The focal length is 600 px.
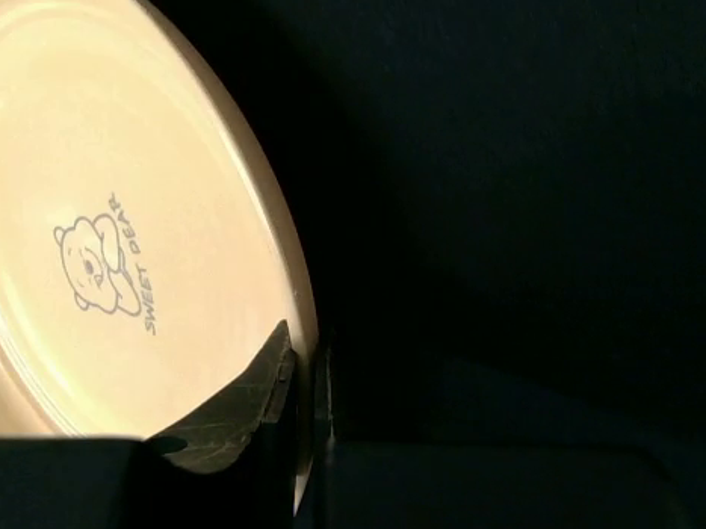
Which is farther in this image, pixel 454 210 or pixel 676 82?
pixel 454 210

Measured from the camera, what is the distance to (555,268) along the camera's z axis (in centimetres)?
12.0

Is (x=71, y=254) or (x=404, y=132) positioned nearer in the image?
(x=404, y=132)

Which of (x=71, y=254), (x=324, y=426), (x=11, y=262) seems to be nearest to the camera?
(x=324, y=426)

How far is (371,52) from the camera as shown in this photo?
0.391ft

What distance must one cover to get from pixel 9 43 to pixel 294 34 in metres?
0.100

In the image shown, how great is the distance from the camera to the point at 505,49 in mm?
105

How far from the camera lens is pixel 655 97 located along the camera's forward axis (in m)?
0.096

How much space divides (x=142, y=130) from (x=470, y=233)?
89 millimetres

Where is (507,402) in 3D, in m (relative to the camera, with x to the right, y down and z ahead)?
(0.037, 0.033, 0.142)

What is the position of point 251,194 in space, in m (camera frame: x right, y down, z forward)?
(-0.021, -0.014, 0.120)

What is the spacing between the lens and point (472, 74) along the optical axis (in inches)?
4.36

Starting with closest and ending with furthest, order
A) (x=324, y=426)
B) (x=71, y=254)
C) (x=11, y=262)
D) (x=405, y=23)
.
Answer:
(x=324, y=426) → (x=405, y=23) → (x=71, y=254) → (x=11, y=262)

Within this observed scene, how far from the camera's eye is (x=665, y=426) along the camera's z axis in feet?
0.407

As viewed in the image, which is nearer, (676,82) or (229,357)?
(676,82)

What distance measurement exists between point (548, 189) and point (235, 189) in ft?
0.233

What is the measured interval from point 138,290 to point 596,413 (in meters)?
0.130

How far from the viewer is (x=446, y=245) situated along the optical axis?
5.15 inches

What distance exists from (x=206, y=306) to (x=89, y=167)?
0.180ft

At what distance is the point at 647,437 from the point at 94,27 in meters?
0.163

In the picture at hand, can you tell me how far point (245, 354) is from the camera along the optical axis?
161mm

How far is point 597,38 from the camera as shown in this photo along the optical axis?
0.318 feet

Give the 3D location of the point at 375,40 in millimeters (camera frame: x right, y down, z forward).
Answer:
(4, -45, 117)
